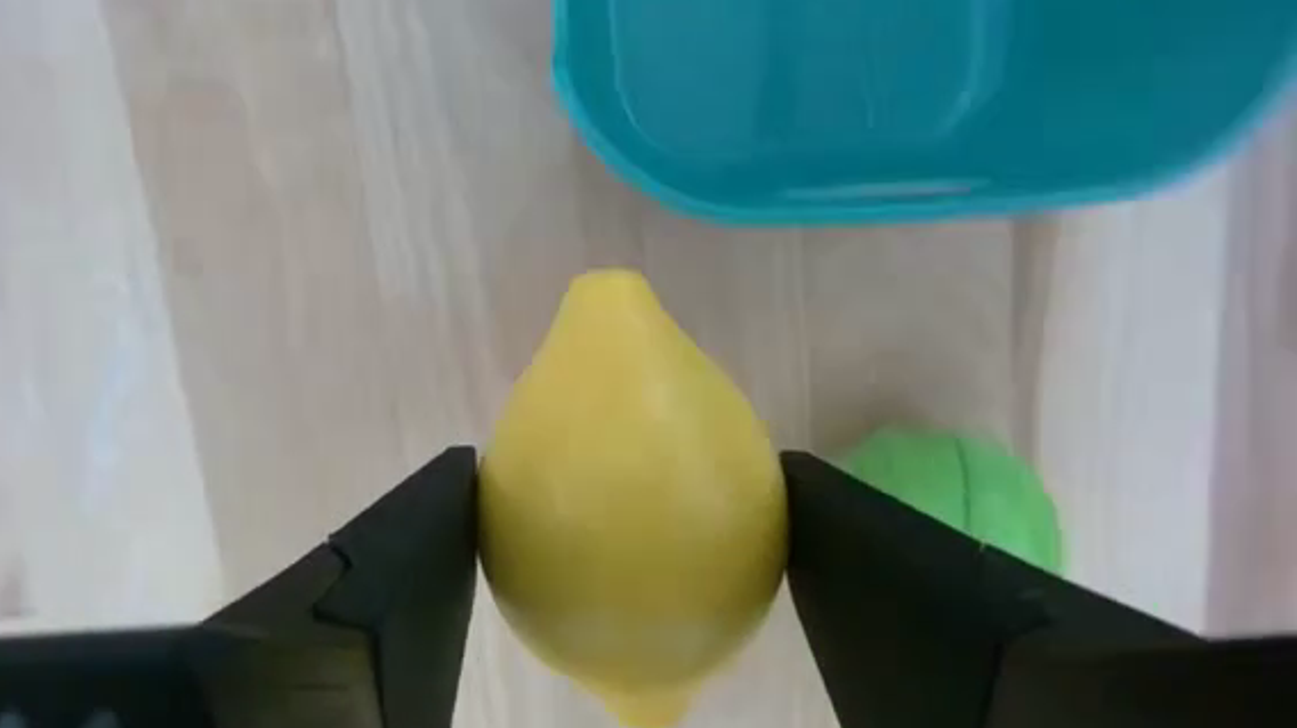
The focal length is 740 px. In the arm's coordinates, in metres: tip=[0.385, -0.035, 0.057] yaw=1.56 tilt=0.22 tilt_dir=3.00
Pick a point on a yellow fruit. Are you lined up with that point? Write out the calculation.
Yellow fruit: at (631, 494)
Going straight down, the gripper lands at: (642, 492)
Offset right in the image ≈ -0.003 m
Offset up in the image ≈ 0.005 m
Image right, in the arm's axes = (cos(yaw), sin(yaw)) = (cos(1.56), sin(1.56)) = (0.011, 1.000)
Image up, in the arm's axes = (-sin(yaw), cos(yaw)) = (-1.000, 0.011)
Move = offset right * image right + offset up * image up = -0.003 * (0.011, 1.000) + 0.005 * (-1.000, 0.011) = (-0.005, -0.003) m
New position = tip + move = (0.385, -0.035) + (-0.005, -0.003) = (0.380, -0.038) m
Distance to move = sqrt((-0.005)^2 + (-0.003)^2) = 0.006 m
Lined up (within 0.02 m)? 0.006 < 0.02, so yes
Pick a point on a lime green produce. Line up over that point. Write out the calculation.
Lime green produce: at (951, 473)
Going straight down, the gripper lands at: (642, 492)
Offset right in the image ≈ 0.062 m
Offset up in the image ≈ -0.006 m (as if seen from straight overhead; perspective puts the point's pixel above the landing spot)
Image right, in the arm's axes = (cos(yaw), sin(yaw)) = (cos(1.56), sin(1.56)) = (0.011, 1.000)
Image up, in the arm's axes = (-sin(yaw), cos(yaw)) = (-1.000, 0.011)
Move = offset right * image right + offset up * image up = 0.062 * (0.011, 1.000) + (-0.006) * (-1.000, 0.011) = (0.007, 0.062) m
New position = tip + move = (0.385, -0.035) + (0.007, 0.062) = (0.392, 0.027) m
Distance to move = sqrt(0.007^2 + 0.062^2) = 0.062 m
Lined up before moving (within 0.02 m)? 0.062 >= 0.02, so no
